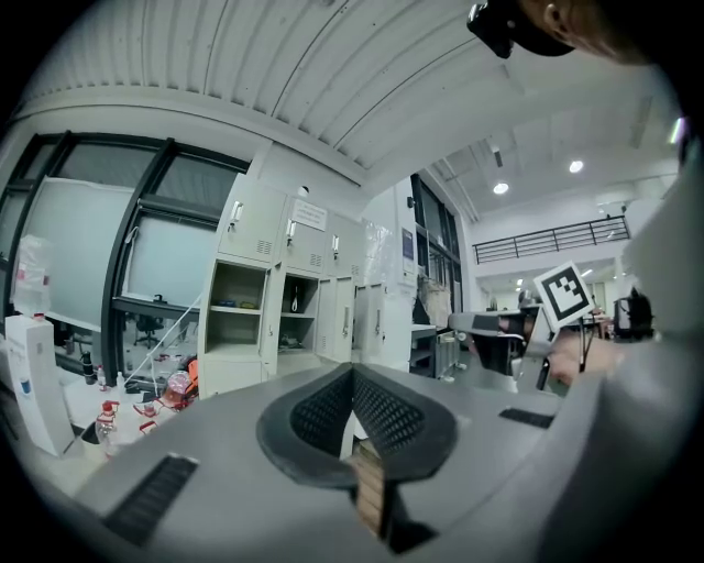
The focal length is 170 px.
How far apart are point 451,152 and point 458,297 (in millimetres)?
4431

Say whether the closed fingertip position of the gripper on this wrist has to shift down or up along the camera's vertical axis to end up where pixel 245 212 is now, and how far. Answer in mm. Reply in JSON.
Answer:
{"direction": "up", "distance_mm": 398}

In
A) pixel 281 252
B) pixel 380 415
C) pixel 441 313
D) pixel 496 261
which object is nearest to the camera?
pixel 380 415

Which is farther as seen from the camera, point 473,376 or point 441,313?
point 441,313

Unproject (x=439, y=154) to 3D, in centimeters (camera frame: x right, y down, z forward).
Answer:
(83.6, -118.5, 121.8)

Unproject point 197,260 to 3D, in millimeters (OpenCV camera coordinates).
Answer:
(-1258, -175, 1085)

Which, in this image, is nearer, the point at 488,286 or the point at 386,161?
the point at 386,161

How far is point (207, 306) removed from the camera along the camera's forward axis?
1.915 ft

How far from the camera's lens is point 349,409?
9.6 centimetres

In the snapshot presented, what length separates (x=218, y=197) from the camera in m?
1.26

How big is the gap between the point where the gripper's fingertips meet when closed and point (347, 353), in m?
0.68

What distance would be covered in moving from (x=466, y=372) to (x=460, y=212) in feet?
17.35

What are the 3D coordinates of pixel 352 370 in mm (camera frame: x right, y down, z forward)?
(2, 58, 100)

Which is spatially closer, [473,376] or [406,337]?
[406,337]

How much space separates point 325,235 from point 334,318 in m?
0.51

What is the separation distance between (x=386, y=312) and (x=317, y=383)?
3.742ft

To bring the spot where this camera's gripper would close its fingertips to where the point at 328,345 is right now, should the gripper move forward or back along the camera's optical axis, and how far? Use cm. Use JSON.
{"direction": "forward", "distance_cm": 70.7}

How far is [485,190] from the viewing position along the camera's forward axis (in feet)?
13.69

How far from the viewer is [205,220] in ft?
3.64

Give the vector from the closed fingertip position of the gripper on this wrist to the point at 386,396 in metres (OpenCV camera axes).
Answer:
(0.011, 0.005, -0.036)

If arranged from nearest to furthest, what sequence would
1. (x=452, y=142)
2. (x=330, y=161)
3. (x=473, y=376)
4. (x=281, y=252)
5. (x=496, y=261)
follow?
1. (x=281, y=252)
2. (x=452, y=142)
3. (x=330, y=161)
4. (x=473, y=376)
5. (x=496, y=261)

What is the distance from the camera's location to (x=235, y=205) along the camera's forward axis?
2.266ft

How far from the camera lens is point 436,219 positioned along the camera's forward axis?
4.36m

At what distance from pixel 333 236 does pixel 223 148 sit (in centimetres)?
154.2

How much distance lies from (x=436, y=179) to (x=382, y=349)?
4914mm

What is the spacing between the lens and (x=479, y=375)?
1.88 m

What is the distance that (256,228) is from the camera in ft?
2.47
